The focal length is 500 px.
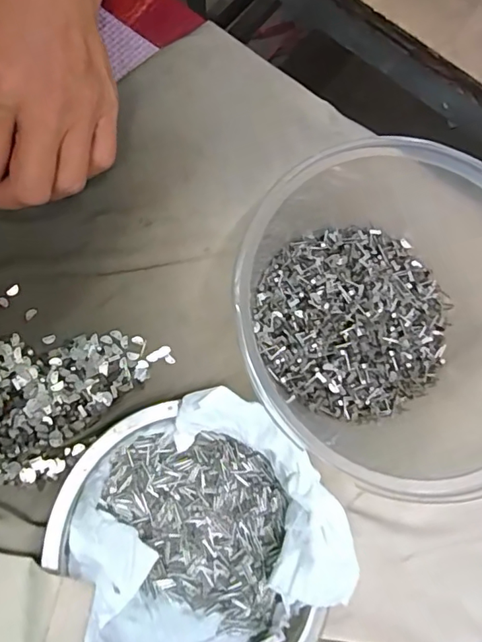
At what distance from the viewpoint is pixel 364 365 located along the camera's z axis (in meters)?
0.262

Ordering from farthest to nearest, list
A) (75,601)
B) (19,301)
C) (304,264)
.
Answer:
(304,264) → (19,301) → (75,601)

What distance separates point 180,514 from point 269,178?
0.179 metres

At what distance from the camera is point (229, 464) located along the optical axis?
0.866 ft

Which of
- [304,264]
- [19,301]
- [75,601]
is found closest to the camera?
[75,601]

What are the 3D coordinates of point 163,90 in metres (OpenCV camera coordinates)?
(-0.046, -0.136, 0.273)

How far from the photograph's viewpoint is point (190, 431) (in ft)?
0.805

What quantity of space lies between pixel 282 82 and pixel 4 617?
1.002 ft

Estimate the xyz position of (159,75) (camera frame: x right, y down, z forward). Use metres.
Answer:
(-0.048, -0.146, 0.274)

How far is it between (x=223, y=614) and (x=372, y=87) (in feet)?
1.267

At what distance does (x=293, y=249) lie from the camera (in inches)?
10.89

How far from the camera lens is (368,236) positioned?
27.5 cm

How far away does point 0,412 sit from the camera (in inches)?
9.43

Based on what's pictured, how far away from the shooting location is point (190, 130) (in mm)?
272

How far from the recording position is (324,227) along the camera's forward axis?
0.922 feet

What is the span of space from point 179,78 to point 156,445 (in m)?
0.205

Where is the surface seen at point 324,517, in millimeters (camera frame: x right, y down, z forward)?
(35, 82, 241)

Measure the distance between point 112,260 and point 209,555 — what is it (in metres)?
0.149

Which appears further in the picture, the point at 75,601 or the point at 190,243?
the point at 190,243

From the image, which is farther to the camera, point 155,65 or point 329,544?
point 155,65

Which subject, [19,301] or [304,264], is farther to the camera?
[304,264]

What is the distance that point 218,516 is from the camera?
0.261m

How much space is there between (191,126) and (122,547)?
0.712 feet
